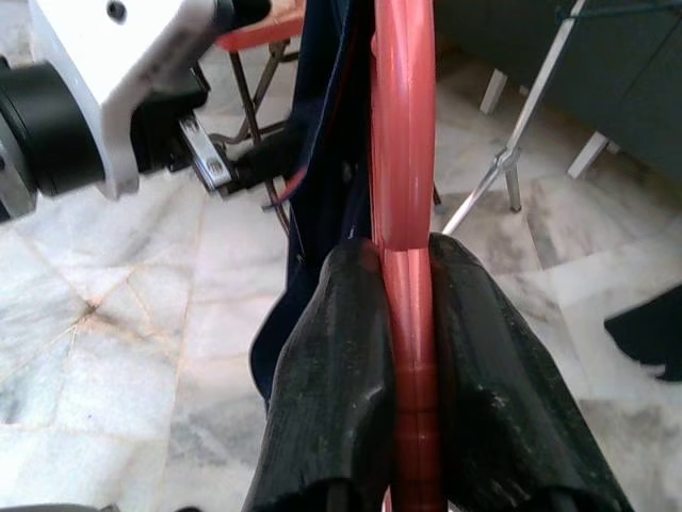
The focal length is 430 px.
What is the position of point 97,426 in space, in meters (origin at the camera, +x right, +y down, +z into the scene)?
(-0.479, 0.335, 0.826)

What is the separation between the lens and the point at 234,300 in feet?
3.295

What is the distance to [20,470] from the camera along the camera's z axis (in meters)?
0.776

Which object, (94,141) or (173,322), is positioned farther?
(173,322)

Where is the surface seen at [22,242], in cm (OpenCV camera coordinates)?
(-79.4, -2.8, 104.7)

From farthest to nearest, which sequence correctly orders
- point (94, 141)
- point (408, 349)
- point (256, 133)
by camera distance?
point (256, 133)
point (94, 141)
point (408, 349)

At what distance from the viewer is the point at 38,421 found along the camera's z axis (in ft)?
2.703

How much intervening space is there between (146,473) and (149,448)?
4.2 centimetres

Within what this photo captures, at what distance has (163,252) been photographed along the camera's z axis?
1.067 m

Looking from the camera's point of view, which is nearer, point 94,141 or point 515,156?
point 94,141

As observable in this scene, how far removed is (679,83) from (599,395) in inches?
27.81

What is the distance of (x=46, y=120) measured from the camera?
0.143 meters

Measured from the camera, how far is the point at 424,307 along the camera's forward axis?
0.070 meters

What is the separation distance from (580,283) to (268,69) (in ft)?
3.013

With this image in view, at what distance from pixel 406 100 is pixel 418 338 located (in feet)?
0.124

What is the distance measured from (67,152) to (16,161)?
0.051 ft

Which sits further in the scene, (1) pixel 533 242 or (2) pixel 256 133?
(1) pixel 533 242

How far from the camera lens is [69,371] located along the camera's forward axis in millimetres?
880

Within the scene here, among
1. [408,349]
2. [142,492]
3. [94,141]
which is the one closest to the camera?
[408,349]

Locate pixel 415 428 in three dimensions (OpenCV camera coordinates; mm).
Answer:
(11, 27, 66)

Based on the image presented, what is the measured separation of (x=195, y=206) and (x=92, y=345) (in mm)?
432

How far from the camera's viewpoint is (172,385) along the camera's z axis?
0.880m

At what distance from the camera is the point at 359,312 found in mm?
65
